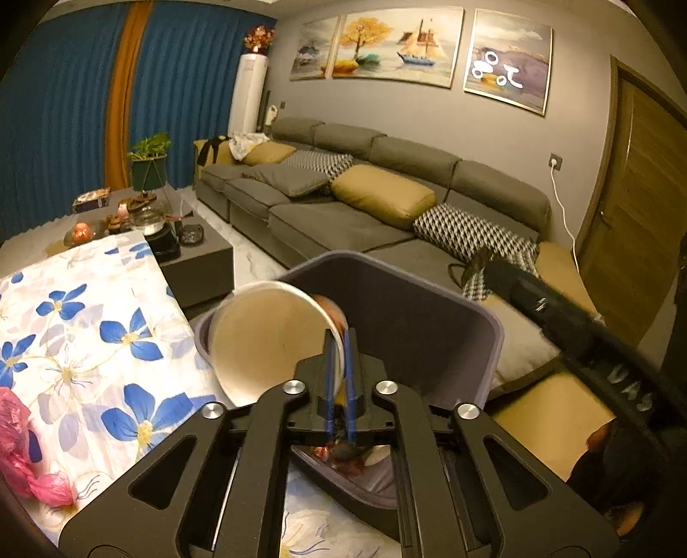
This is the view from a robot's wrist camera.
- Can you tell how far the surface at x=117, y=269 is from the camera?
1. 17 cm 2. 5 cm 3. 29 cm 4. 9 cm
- 3
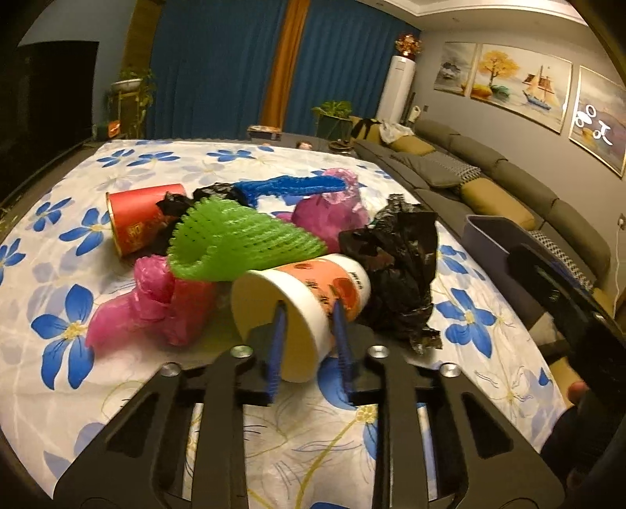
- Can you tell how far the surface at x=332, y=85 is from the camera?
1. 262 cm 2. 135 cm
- 1
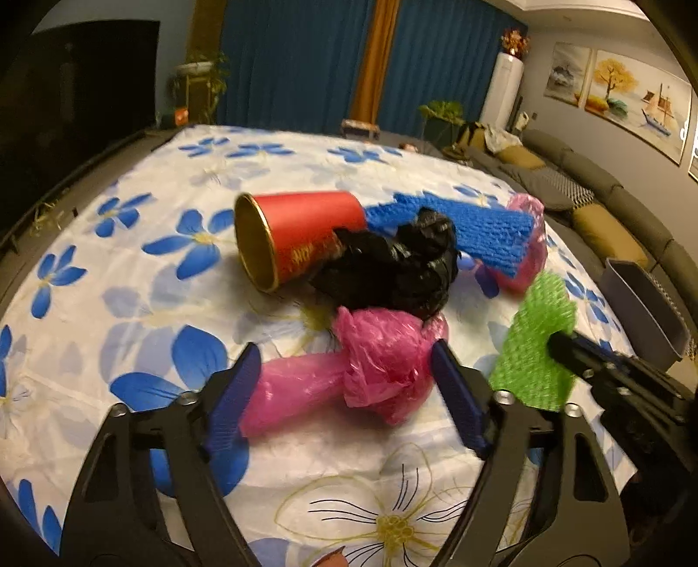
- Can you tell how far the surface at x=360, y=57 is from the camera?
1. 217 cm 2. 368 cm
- 1
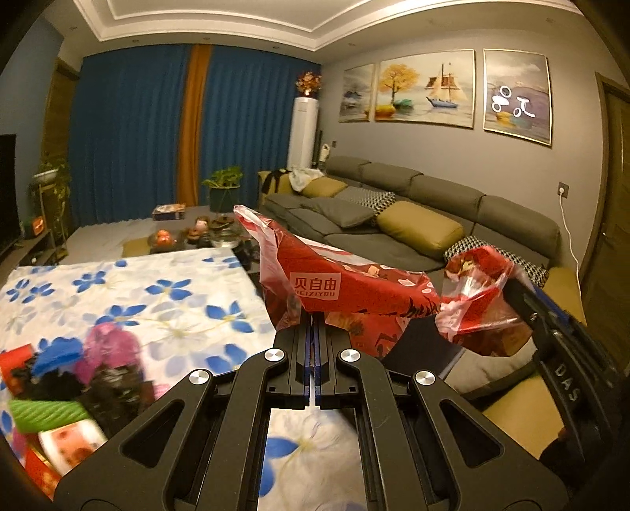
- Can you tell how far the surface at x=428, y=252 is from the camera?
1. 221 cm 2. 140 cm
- 2
